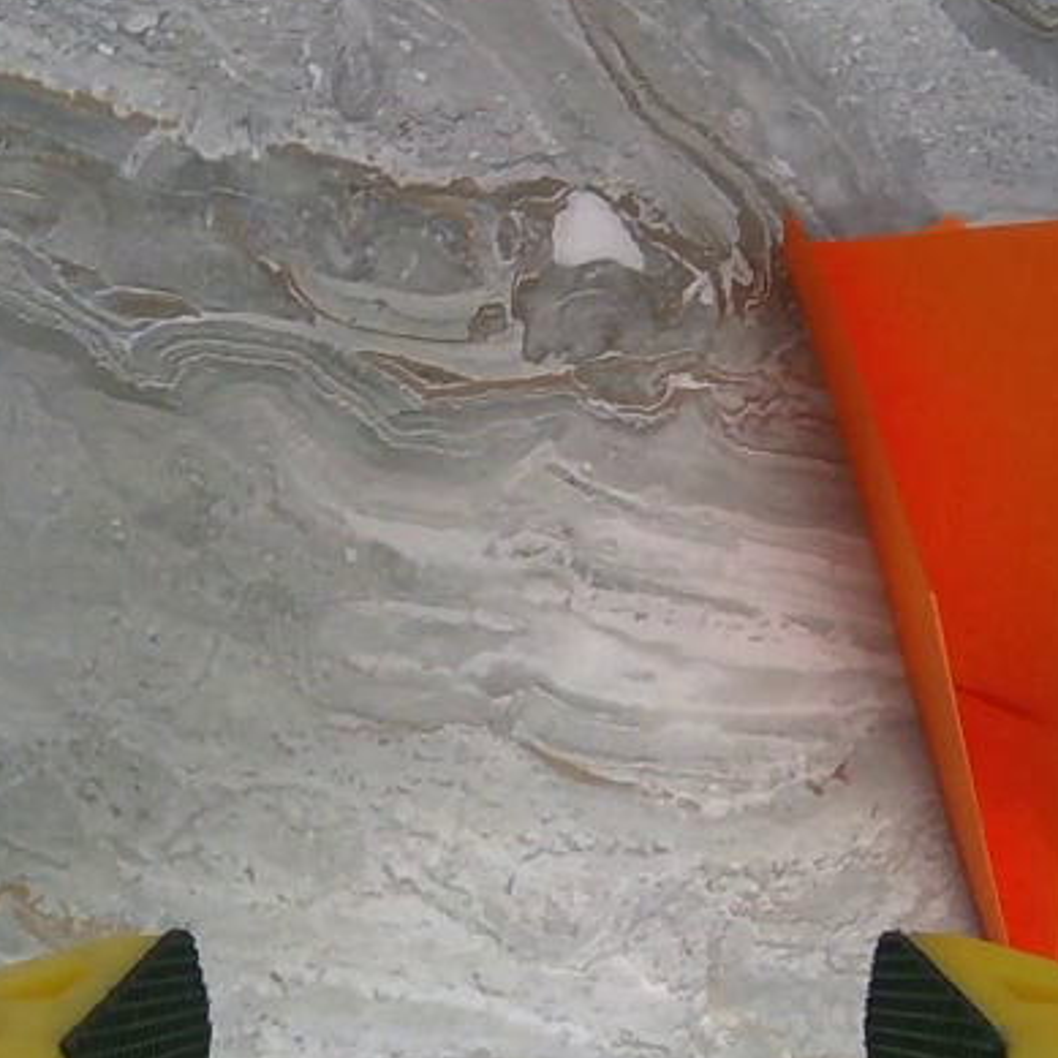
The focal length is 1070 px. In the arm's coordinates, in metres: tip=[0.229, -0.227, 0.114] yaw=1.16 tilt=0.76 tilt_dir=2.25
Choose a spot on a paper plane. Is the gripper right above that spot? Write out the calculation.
Paper plane: at (972, 344)
Going straight down, the gripper lands at: (302, 908)
Offset right in the image ~ 0.123 m
Offset up in the image ~ 0.110 m
Image right, in the arm's axes = (cos(yaw), sin(yaw)) = (cos(1.16), sin(1.16)) = (0.399, 0.917)
Image up, in the arm's axes = (-sin(yaw), cos(yaw)) = (-0.917, 0.399)
Move = offset right * image right + offset up * image up = 0.123 * (0.399, 0.917) + 0.110 * (-0.917, 0.399) = (-0.052, 0.157) m
Goal = tip + move = (0.229, -0.227) + (-0.052, 0.157) = (0.177, -0.070) m
Distance to move = sqrt((-0.052)**2 + 0.157**2) = 0.165 m
Lined up (within 0.02 m)? 0.165 >= 0.02, so no
